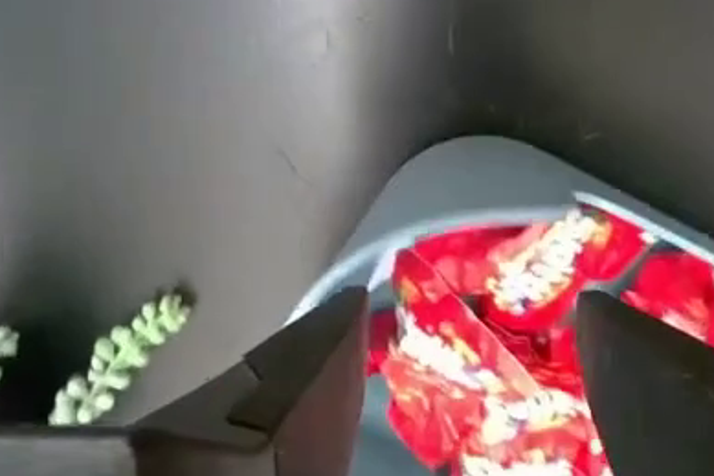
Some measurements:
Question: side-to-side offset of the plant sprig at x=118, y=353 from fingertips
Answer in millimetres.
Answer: 156mm left

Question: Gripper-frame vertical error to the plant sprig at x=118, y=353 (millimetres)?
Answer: 103mm down

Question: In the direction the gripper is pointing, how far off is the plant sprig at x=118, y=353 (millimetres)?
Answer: approximately 147mm

